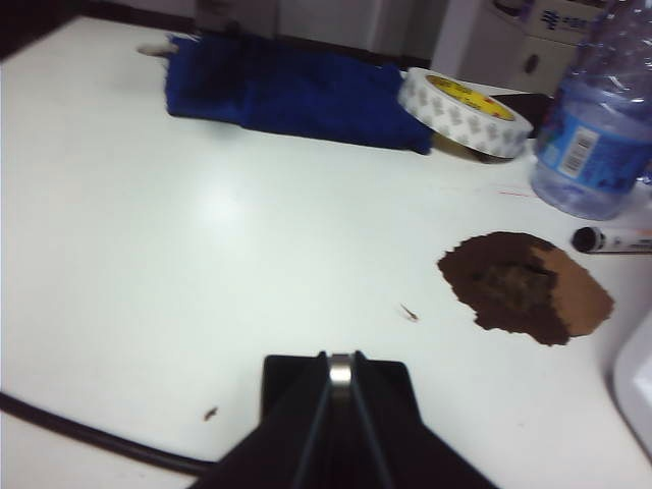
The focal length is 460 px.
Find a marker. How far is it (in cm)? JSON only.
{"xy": [611, 240], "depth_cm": 29.0}
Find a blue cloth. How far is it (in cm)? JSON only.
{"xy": [289, 92], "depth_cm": 37.3}
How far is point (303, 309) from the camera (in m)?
0.20
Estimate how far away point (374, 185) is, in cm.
31.1
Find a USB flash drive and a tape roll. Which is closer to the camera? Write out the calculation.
USB flash drive: at (340, 369), depth ≈ 9.1 cm
Tape roll: at (465, 111), depth ≈ 35.2 cm
Compare the depths: 9.1 < 35.2
Closer: USB flash drive
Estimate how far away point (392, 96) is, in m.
0.41
